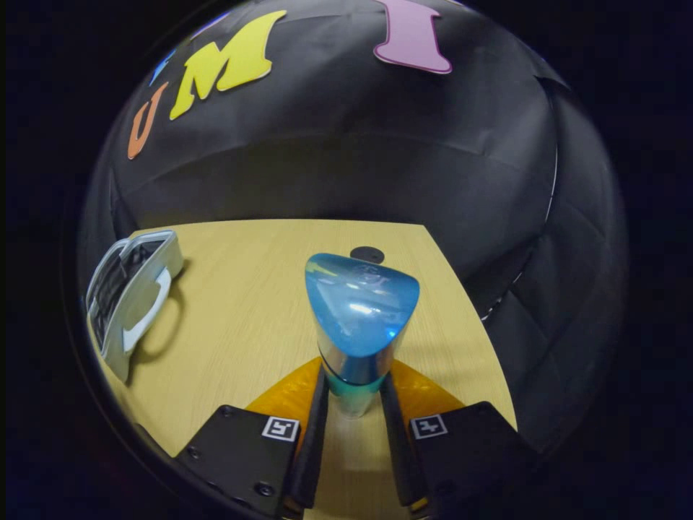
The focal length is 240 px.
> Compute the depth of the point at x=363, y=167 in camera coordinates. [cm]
51.9cm
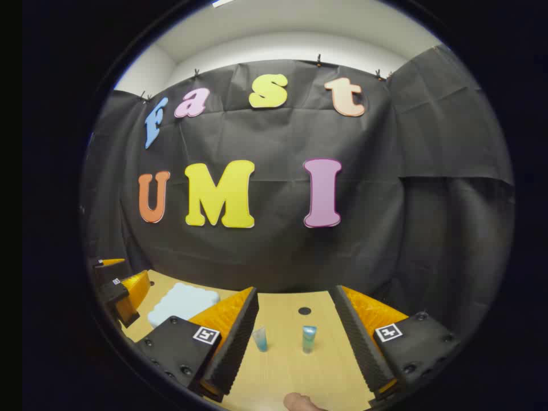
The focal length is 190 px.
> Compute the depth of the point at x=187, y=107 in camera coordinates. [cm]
84.6cm
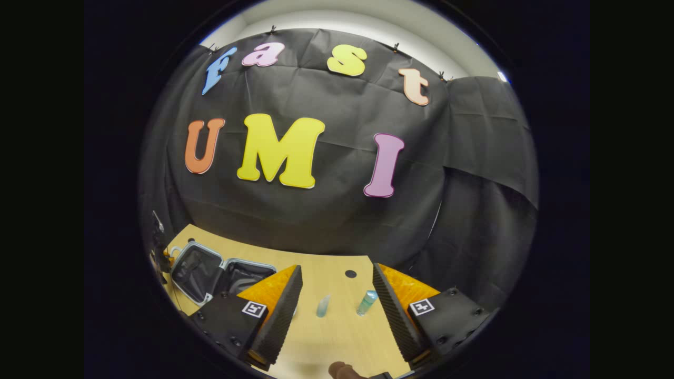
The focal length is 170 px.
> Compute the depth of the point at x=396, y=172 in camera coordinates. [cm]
78.6cm
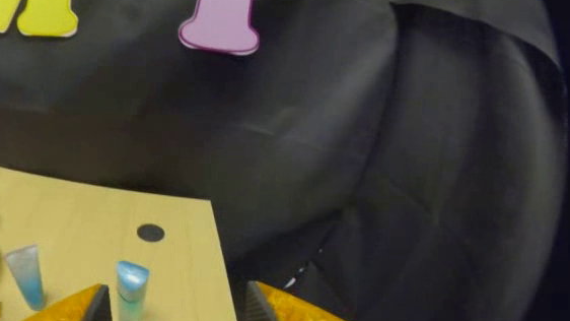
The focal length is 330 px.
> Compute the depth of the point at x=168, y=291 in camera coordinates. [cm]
49.4cm
